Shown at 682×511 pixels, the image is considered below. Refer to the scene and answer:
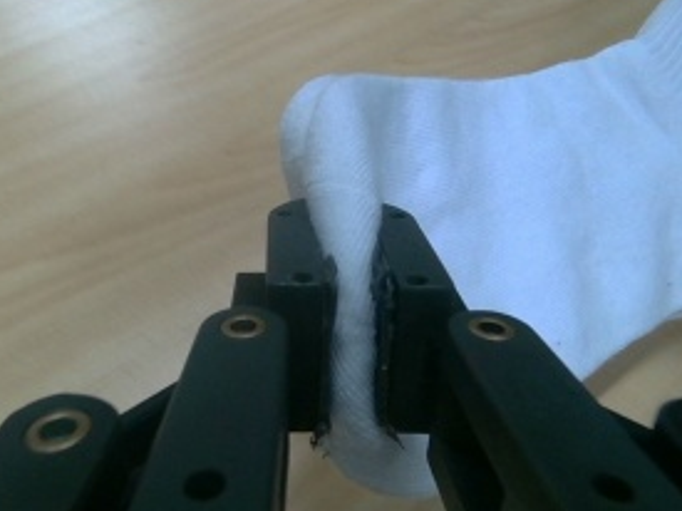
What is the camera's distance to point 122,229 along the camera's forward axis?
18.9cm

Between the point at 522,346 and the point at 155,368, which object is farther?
the point at 155,368

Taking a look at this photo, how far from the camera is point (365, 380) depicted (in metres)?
0.09

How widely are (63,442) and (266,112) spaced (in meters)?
0.18

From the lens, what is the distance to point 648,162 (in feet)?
0.60

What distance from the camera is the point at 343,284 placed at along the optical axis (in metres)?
0.10

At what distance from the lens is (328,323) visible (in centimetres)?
8.9

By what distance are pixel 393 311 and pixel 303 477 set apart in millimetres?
92

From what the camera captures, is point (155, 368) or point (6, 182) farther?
point (6, 182)

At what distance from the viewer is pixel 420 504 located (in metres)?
0.16

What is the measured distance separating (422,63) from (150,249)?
0.15m

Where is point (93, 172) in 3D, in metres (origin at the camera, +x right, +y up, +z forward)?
(-0.095, 0.032, 0.200)

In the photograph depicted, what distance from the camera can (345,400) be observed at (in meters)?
0.09

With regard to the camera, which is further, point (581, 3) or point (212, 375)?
point (581, 3)

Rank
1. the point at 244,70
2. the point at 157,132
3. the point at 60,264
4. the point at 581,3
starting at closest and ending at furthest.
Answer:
the point at 60,264 < the point at 157,132 < the point at 244,70 < the point at 581,3

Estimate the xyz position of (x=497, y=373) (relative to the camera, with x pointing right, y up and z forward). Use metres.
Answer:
(0.020, -0.015, 0.069)

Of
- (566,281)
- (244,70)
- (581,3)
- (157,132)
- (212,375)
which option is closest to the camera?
(212,375)

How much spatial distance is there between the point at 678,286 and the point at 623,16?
174 mm

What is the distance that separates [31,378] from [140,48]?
0.15 meters

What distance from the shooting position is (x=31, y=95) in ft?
0.71

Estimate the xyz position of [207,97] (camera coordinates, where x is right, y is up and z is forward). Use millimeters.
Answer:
(-57, 67, 225)

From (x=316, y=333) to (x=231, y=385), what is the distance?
22mm

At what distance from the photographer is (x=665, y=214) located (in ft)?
0.58
